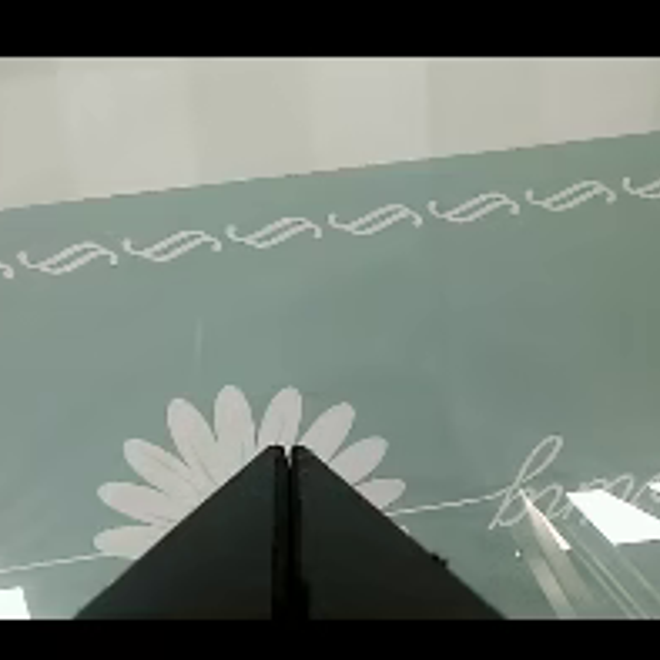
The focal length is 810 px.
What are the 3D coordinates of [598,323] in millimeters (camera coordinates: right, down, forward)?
(100, -2, 304)

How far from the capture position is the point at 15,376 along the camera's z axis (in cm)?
27.7

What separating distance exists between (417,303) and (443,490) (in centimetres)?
7.7

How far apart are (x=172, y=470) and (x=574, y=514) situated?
161mm

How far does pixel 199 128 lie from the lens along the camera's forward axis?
263mm

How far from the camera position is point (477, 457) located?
312 mm

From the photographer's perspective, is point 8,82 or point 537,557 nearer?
point 8,82

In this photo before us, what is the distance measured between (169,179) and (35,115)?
0.046 metres

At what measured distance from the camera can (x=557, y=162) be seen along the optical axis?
0.285m

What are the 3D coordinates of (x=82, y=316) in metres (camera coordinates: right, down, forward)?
(-0.085, -0.005, 0.275)

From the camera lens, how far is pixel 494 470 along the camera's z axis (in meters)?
0.315

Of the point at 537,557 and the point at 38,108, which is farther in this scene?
the point at 537,557

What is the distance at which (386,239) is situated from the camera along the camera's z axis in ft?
0.929

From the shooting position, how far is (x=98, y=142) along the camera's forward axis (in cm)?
26.0

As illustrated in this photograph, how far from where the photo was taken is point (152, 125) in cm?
26.1

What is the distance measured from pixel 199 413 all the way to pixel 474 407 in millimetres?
103

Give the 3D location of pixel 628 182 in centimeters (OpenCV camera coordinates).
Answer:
(10.5, -5.2, 29.0)

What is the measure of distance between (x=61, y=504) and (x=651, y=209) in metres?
0.240

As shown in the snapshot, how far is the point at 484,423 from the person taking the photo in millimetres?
308

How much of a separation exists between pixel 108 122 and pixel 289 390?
0.111m
